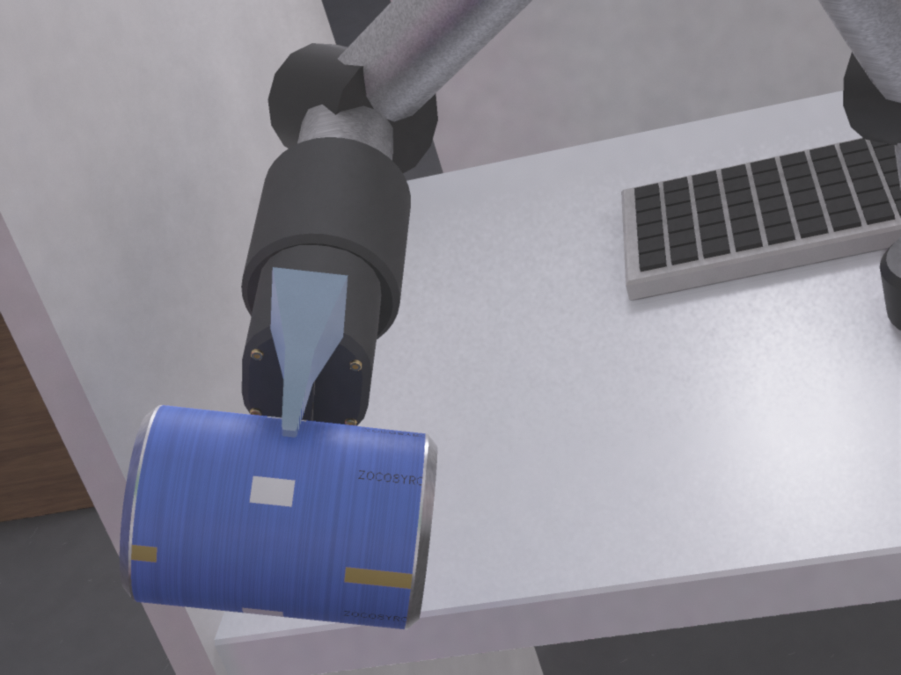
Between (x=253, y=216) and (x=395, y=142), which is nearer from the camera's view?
(x=395, y=142)

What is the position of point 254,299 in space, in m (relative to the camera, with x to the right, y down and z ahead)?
(-0.086, -0.017, 0.675)

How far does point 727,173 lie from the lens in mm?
991

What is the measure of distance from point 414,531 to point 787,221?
445 millimetres

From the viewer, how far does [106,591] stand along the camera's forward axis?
201.9 centimetres

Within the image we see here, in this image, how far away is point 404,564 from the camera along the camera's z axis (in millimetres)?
548

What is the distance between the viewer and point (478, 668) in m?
1.213

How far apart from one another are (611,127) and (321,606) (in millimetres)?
949

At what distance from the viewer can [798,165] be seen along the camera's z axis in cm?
97.2

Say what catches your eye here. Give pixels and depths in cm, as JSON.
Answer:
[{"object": "can", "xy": [278, 518], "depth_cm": 54.6}]

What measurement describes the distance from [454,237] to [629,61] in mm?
421

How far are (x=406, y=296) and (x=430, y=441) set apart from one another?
1.424ft

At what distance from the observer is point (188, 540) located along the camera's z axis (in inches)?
21.49

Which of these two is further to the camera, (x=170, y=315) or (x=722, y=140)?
(x=722, y=140)

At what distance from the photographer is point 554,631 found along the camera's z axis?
0.717 meters

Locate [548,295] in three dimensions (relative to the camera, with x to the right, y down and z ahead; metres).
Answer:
(0.061, -0.026, 0.953)

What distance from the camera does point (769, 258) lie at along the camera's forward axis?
2.937ft

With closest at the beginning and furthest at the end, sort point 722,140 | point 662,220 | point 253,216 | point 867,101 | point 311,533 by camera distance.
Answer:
1. point 311,533
2. point 867,101
3. point 253,216
4. point 662,220
5. point 722,140
